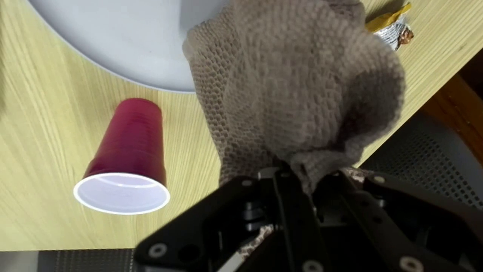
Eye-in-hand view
How wide does the magenta cup at x=131, y=147 measure? Answer in centimeters.
7.8 cm
wondering how long the magenta cup at x=131, y=147 is
Answer in centimeters.
12.8 cm
Is the brown-grey waffle-weave cloth at x=287, y=83 nearer to the camera than the magenta cup at x=131, y=147, or the other way round?
The brown-grey waffle-weave cloth
